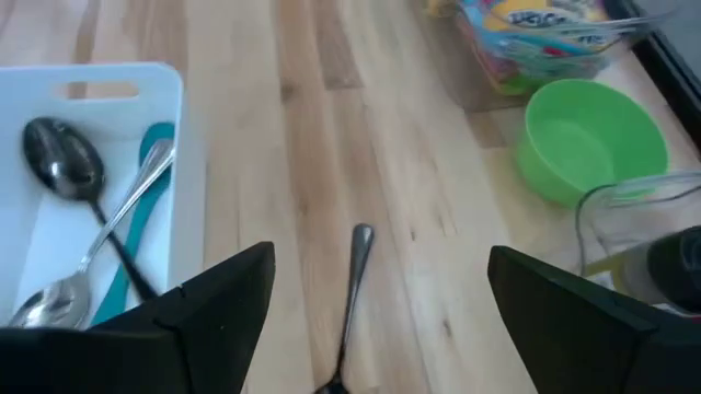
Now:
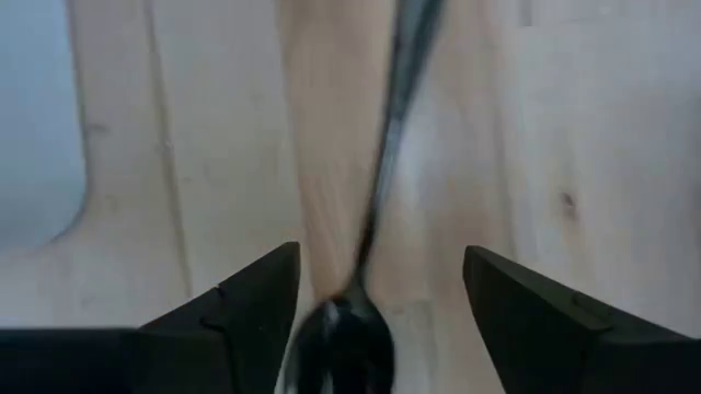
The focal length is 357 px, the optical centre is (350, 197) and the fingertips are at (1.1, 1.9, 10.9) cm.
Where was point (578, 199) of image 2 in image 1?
[451, 327]
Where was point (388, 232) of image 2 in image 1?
[353, 349]
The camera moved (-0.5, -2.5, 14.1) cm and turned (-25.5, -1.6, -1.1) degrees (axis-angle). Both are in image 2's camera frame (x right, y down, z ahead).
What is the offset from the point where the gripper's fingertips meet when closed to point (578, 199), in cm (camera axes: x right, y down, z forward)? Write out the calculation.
Same point in image 1: (451, 327)
Lens distortion: small
Without the rotation = (451, 327) rotated by (25.5, 1.6, 1.1) degrees = (455, 165)
Disparity in x = 455 - 578 = -123 px
Pixels from centre = 455 - 350 = 105 px
Depth = (focal length × move right - pixels from centre × move ahead) / disparity = (357 × (-0.5) - 105 × 14.1) / (-123) = (-178.5 - 1480.5) / (-123) = -1659 / (-123) = 13.5 cm
Right of the camera = (x - centre x) × depth / focal length = (578 - 350) × 13.5 / 357 = 8.6 cm
Down from the camera = (y - centre y) × depth / focal length = (199 - 197) × 13.5 / 357 = 0.1 cm
Offset = (right, down, depth) - fingertips = (8.6, 0.1, 13.5) - (1.1, 1.9, 10.9) = (7.5, -1.8, 2.6) cm
Between the fingers? no
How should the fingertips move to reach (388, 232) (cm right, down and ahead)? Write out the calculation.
Same point in image 1: (353, 349)
Lens distortion: small
Without the rotation = (353, 349) rotated by (25.5, 1.6, 1.1) degrees = (361, 182)
Disparity in y = 182 - 232 = -50 px
Pixels from centre = 182 - 197 = -15 px
Depth = (focal length × move down - pixels from centre × move ahead) / disparity = (357 × (-2.5) - (-15) × 14.1) / (-50) = (-892.5 - (-211.5)) / (-50) = -681 / (-50) = 13.6 cm
Right of the camera = (x - centre x) × depth / focal length = (388 - 350) × 13.6 / 357 = 1.4 cm
Down from the camera = (y - centre y) × depth / focal length = (232 - 197) × 13.6 / 357 = 1.3 cm
Offset = (right, down, depth) - fingertips = (1.4, 1.3, 13.6) - (1.1, 1.9, 10.9) = (0.3, -0.6, 2.7) cm
Between the fingers? no
